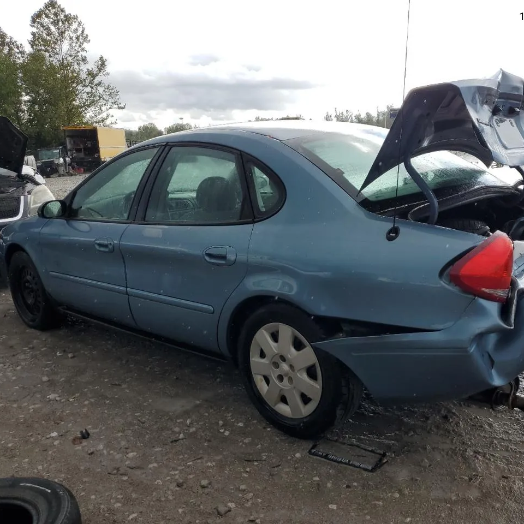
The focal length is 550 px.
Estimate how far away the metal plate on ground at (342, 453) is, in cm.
267.8
